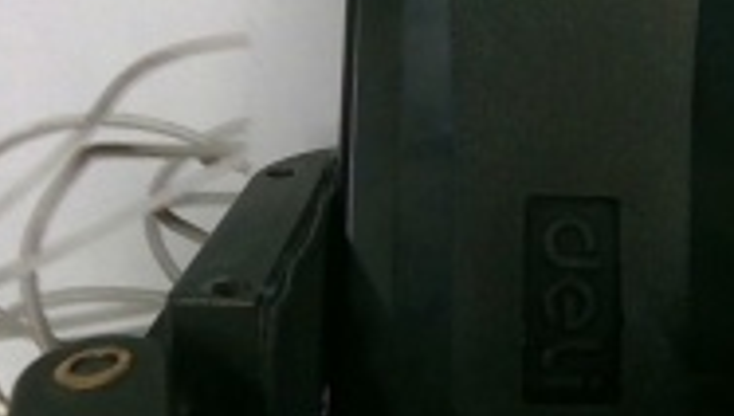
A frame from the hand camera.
Locate the black block eraser with one point.
(559, 72)

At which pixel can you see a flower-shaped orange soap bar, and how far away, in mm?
The camera can't see the flower-shaped orange soap bar from here.

Need the farther of the spot at (88, 41) and the spot at (629, 304) from the camera.
the spot at (88, 41)

If you measured from the camera, would the thin scribble at (68, 209) or the spot at (374, 92) be closer?
the spot at (374, 92)

Depth estimate for the spot at (308, 253), please. A rough figure will do.
74 millimeters

